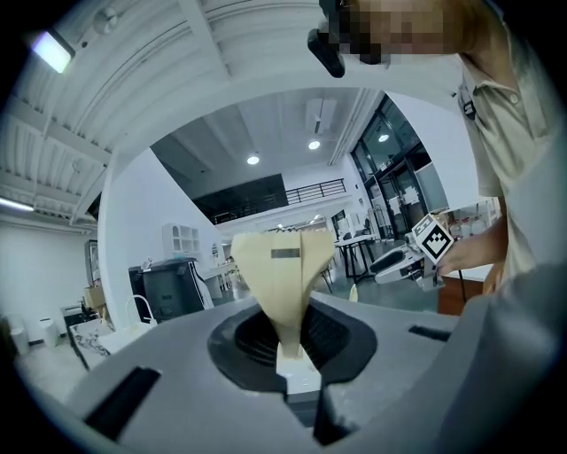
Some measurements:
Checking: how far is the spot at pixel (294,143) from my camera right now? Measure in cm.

about 644.0 cm

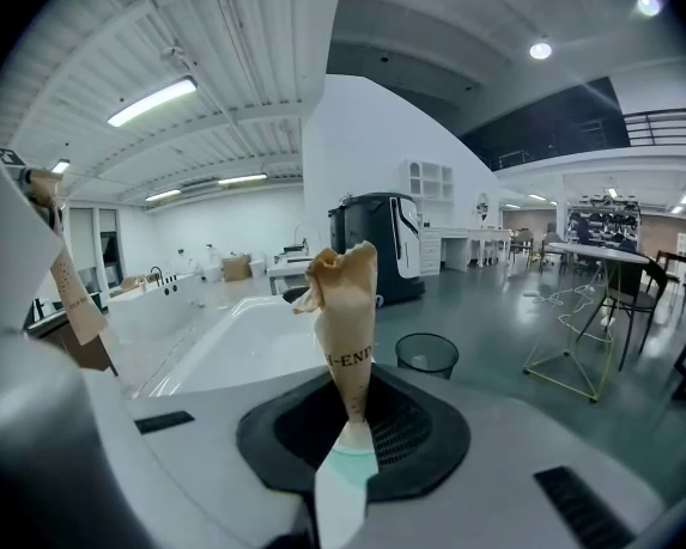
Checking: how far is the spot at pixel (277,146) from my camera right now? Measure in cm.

about 319.1 cm

